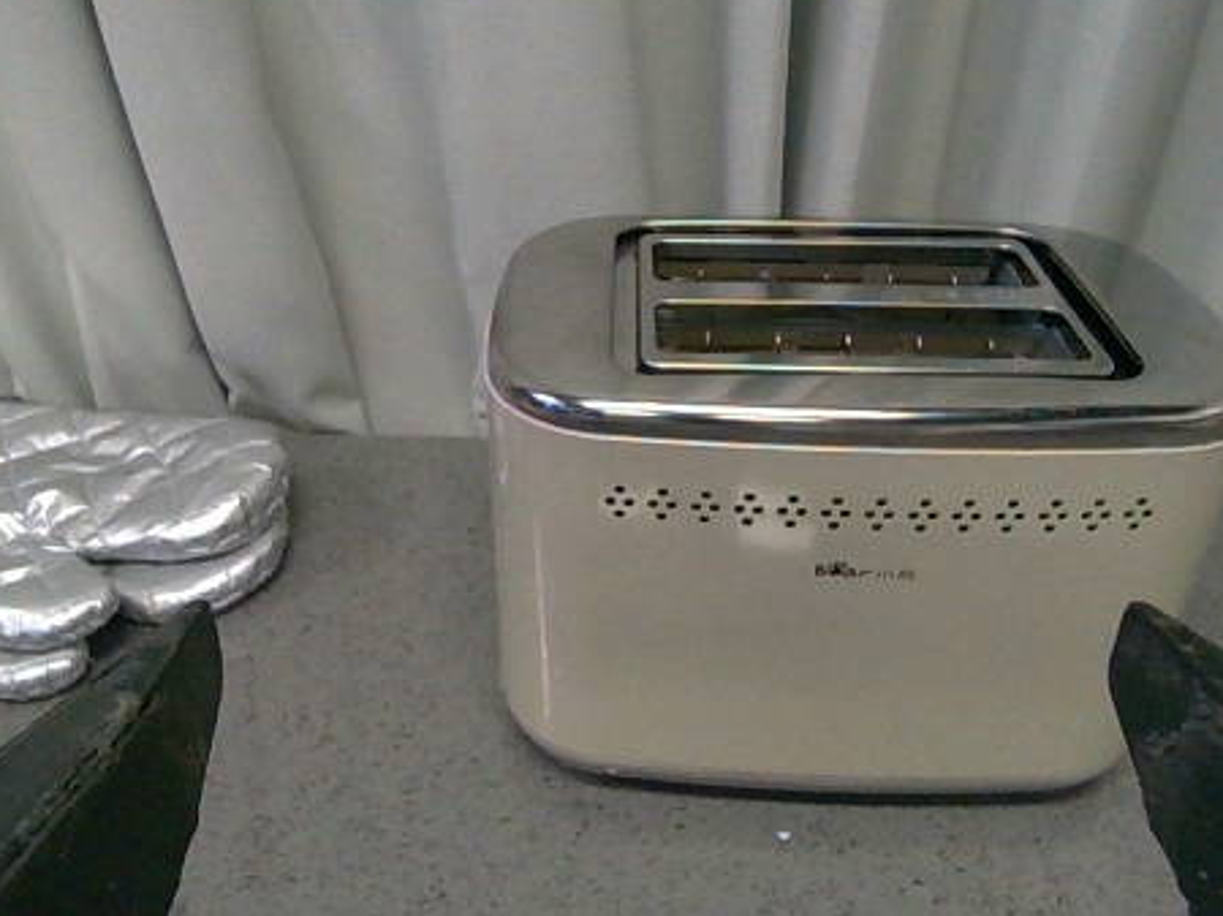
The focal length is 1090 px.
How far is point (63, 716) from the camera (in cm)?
8.1
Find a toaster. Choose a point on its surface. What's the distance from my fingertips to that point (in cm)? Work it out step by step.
Where the fingertips would meet: pixel (641, 631), depth ≈ 10.0 cm
Toaster: pixel (841, 485), depth ≈ 32.9 cm
Ahead = object depth - fingertip depth = 32.9 - 10.0 = 22.9 cm
Right of the fingertips ≈ 7.9 cm
Down from the fingertips ≈ 0.7 cm
Total distance = √(ahead² + right² + down²) = √(22.9² + 7.9² + 0.7²) = 24.2 cm
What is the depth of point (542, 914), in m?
0.378
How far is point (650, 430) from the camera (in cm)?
32.4
